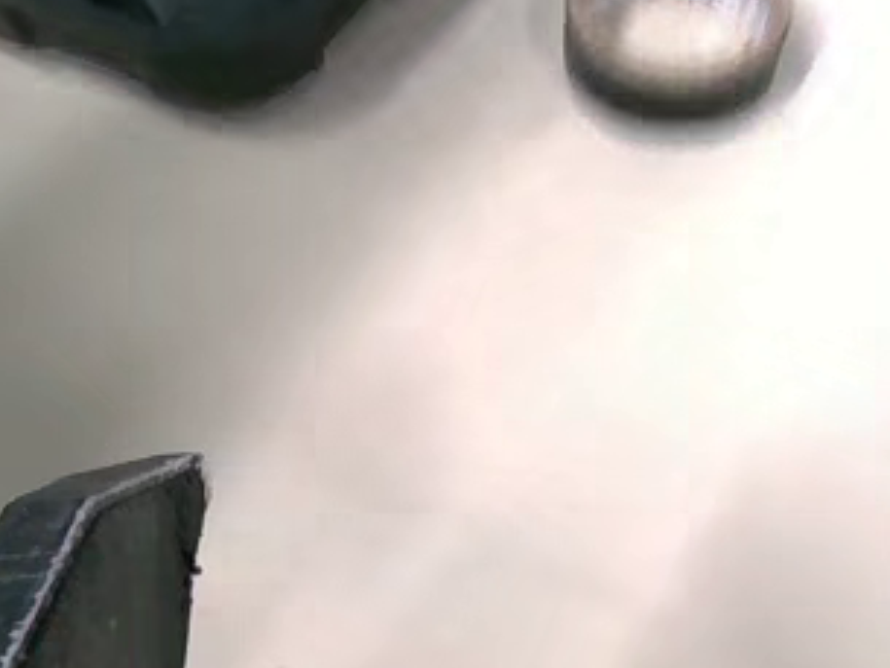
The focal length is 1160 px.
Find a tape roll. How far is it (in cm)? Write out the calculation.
Pixel: (678, 13)
Endpoints: (564, 18), (792, 18)
Size in pixels = 792 - 564 = 228 px
True size ~ 4.9 cm
Distance = focal length * true size / size in pixels = 1160 * 4.9 / 228 = 24.9 cm
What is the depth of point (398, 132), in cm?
25.3
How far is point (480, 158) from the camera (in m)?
0.250
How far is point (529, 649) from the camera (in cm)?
20.7
